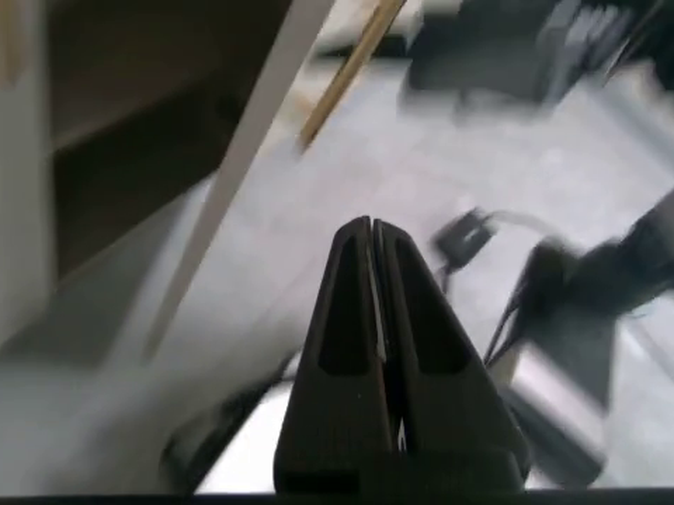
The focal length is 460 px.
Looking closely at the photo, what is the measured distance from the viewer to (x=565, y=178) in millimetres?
1798

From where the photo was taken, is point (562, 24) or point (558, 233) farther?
point (558, 233)

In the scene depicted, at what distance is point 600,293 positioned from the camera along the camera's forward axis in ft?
1.654

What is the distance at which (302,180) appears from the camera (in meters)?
1.067

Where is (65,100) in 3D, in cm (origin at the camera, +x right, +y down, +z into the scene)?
(-25.4, -14.3, 42.7)

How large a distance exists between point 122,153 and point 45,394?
0.382 m

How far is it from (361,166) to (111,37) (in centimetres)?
76.0

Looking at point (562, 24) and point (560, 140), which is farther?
point (560, 140)

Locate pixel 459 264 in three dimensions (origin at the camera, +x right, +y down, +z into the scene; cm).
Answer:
(30.4, 2.9, 113.0)

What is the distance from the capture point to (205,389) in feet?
2.492

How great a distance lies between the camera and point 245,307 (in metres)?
0.865

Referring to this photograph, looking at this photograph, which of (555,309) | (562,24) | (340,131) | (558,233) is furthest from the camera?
(558,233)

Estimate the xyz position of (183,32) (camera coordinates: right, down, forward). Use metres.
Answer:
(-0.181, -0.259, 0.539)

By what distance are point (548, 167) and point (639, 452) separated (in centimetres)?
104.5

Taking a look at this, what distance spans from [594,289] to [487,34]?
1.126ft

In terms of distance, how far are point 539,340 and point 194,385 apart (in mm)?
544

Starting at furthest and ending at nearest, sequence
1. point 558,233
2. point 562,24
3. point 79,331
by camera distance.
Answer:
1. point 558,233
2. point 79,331
3. point 562,24

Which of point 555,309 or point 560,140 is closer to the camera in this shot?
point 555,309

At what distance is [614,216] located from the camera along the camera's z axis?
6.084 ft

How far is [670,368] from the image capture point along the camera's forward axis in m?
1.327

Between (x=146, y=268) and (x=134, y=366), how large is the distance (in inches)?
6.93

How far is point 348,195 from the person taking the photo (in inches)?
43.60

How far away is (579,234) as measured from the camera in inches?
65.17
